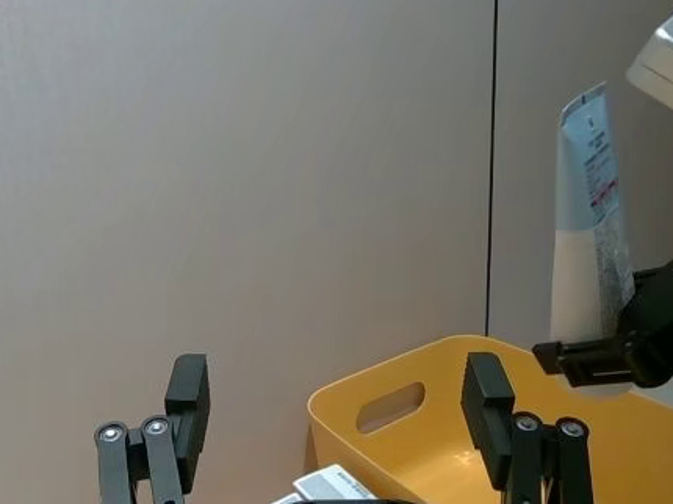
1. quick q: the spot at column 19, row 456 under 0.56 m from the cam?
yes
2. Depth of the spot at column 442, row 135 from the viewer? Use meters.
0.513
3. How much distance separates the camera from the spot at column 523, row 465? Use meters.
0.151
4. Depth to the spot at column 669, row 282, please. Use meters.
0.336
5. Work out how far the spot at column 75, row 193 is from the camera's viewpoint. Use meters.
0.342
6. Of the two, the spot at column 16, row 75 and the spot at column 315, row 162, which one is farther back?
spot at column 315, row 162
